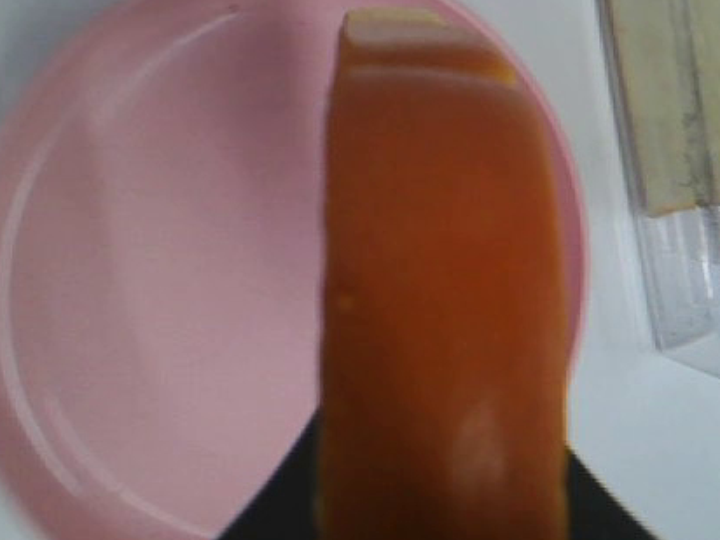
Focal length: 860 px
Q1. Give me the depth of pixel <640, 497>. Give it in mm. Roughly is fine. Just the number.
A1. 377

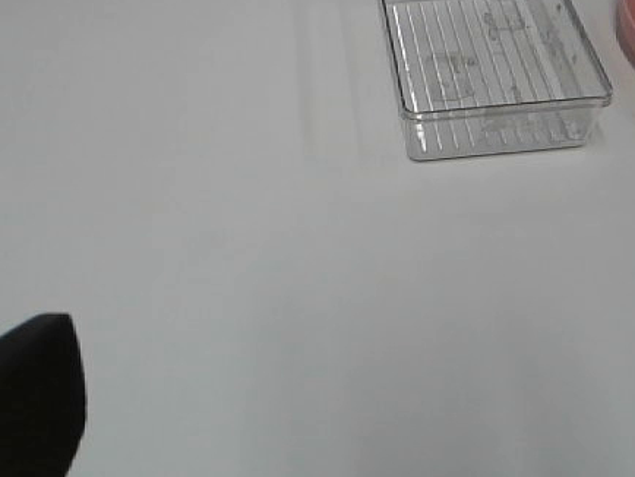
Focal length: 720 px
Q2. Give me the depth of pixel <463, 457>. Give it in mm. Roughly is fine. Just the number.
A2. 359

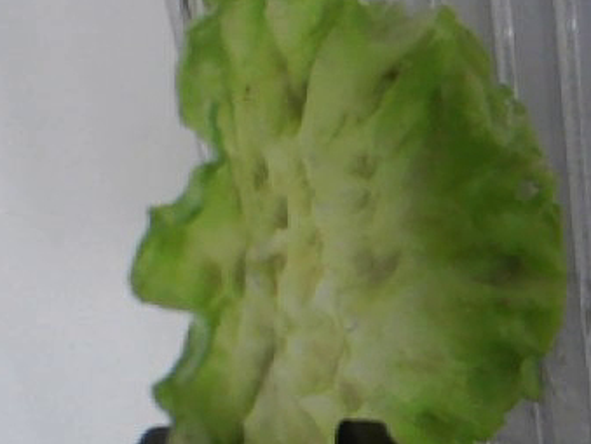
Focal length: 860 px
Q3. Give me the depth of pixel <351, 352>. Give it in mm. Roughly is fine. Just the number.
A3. 155

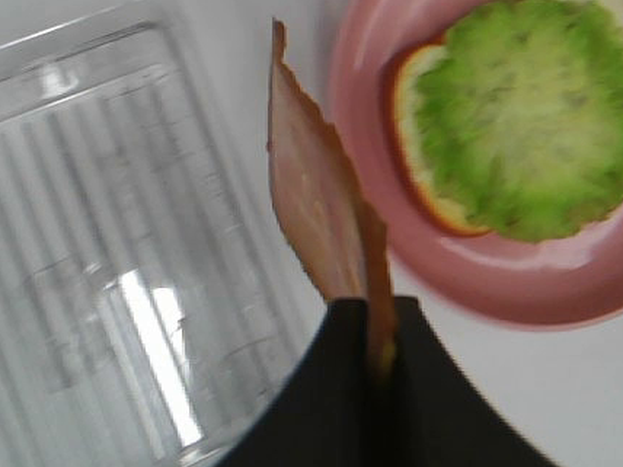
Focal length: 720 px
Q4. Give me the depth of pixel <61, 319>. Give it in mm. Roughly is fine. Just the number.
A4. 333

